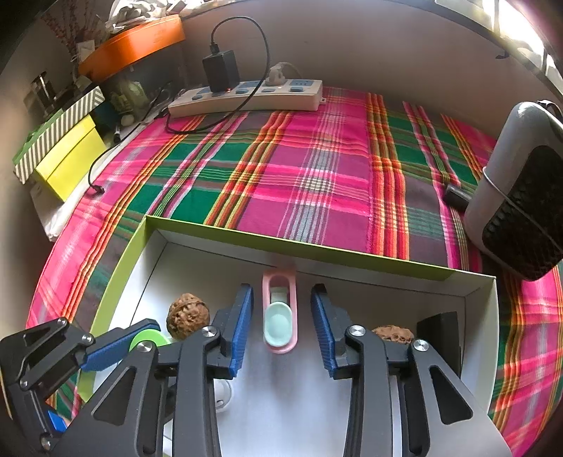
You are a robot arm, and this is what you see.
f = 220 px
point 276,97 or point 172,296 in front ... Point 172,296
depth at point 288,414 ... 9.1 centimeters
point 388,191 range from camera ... 16.8 centimeters
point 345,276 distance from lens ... 12.5 centimeters
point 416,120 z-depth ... 23.9 centimeters
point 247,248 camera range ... 12.8 centimeters
